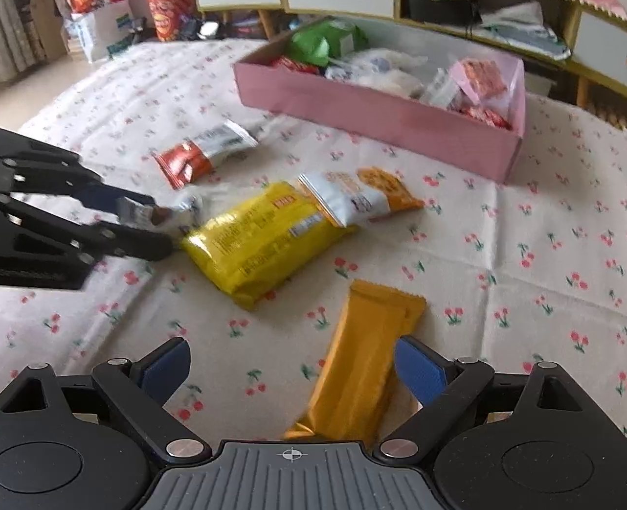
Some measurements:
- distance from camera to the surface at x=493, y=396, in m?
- Approx. 0.080 m
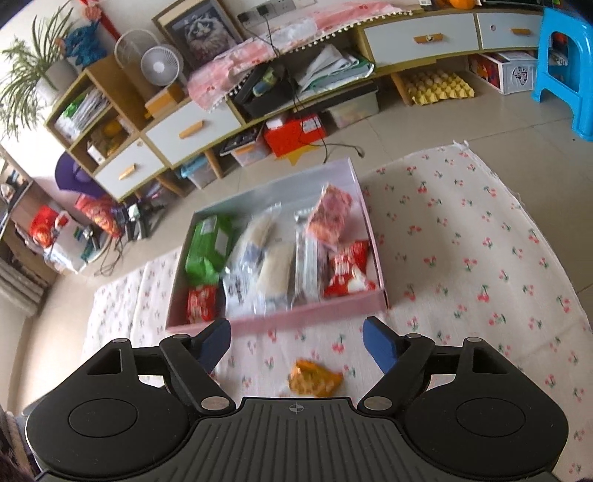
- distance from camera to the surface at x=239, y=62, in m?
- Approx. 0.776 m
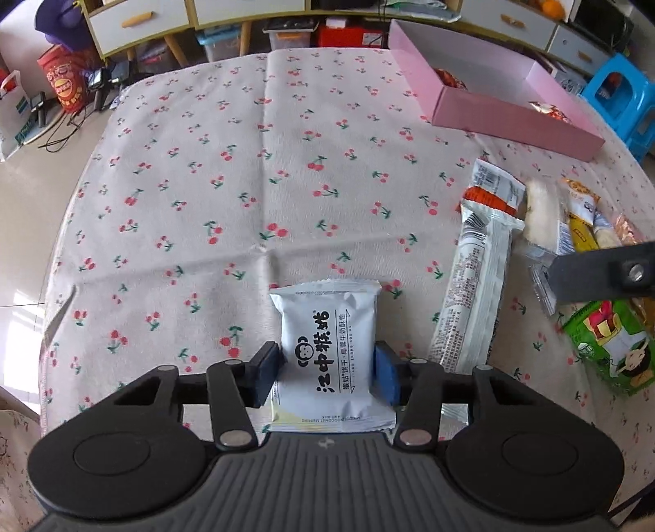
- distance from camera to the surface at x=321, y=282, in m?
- Approx. 0.160 m
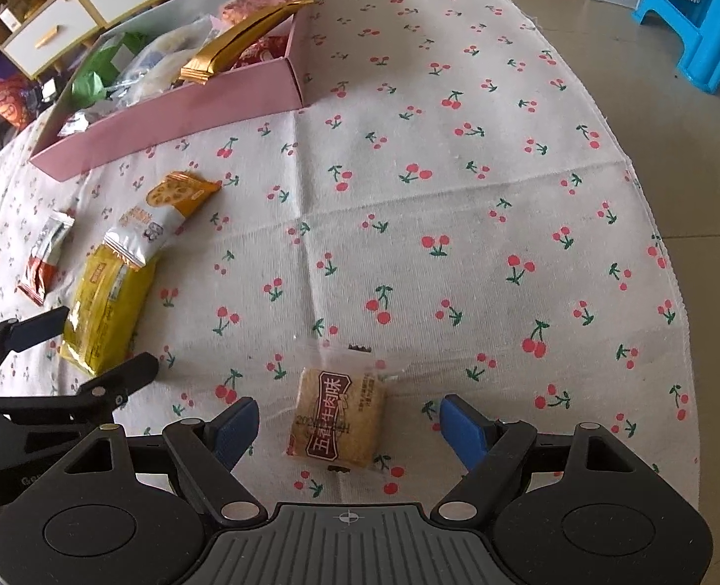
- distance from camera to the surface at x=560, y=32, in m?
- Approx. 0.659 m
